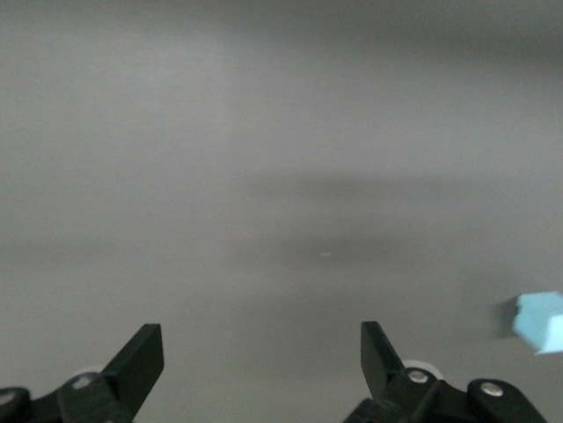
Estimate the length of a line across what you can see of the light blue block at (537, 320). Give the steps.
Actual size: about 9.0 cm
Edges: (537, 293), (537, 353)
Apparent size = 353 - 293 = 60 px
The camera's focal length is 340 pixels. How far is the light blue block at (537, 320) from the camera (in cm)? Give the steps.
Depth = focal length * actual size / apparent size = 340 * 9.0 / 60 = 51.0 cm
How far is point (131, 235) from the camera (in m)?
0.458
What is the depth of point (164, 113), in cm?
41.8
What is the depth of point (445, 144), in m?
0.454
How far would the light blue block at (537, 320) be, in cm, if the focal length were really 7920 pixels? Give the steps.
Depth = focal length * actual size / apparent size = 7920 * 9.0 / 60 = 1188.0 cm
